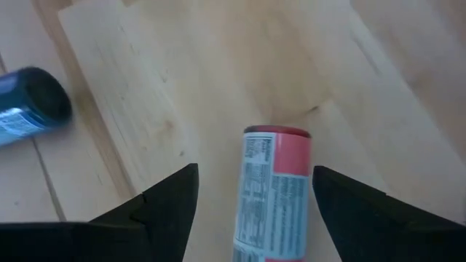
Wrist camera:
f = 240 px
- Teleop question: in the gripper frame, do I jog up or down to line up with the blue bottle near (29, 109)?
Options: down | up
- up
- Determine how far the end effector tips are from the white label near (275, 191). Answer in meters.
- 0.012 m
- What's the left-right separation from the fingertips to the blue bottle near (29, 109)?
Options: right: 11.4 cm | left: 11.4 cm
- left: 11.4 cm
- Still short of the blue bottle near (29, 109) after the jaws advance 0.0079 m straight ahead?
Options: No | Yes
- Yes
